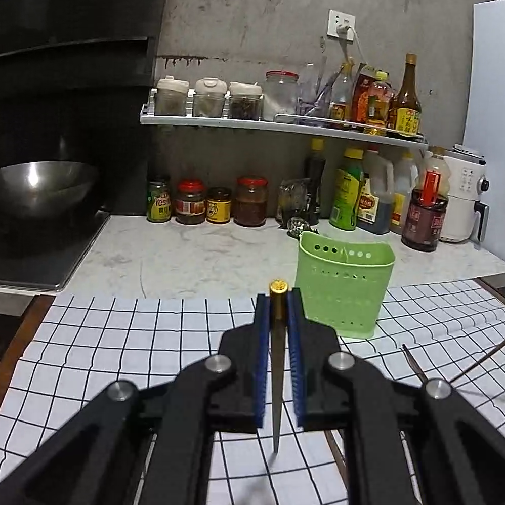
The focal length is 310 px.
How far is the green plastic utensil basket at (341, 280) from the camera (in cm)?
45.5
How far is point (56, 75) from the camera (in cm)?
61.1
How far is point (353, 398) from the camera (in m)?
0.07
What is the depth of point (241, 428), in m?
0.07
